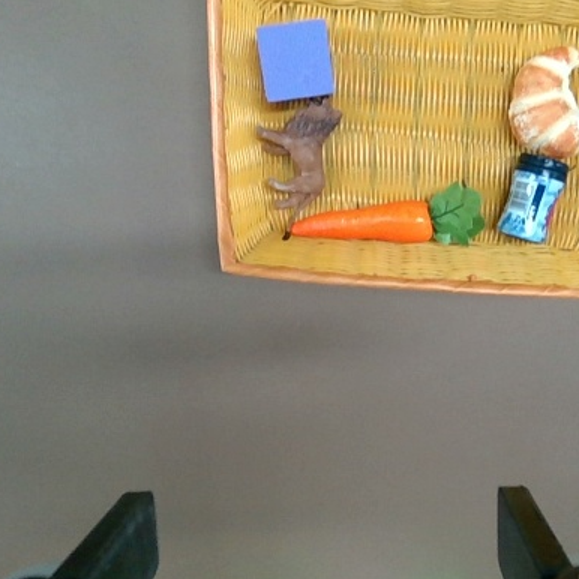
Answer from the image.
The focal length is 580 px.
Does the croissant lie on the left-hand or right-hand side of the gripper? right
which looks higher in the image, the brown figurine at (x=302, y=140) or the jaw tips the brown figurine at (x=302, y=140)
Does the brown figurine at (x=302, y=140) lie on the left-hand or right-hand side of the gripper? left
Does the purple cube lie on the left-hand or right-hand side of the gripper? left
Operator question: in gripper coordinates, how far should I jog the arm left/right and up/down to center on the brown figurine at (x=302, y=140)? left 4.7 centimeters and up 15.1 centimeters
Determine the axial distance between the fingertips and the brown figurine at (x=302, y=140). 40.0 centimeters
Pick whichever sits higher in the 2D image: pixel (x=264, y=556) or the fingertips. the fingertips
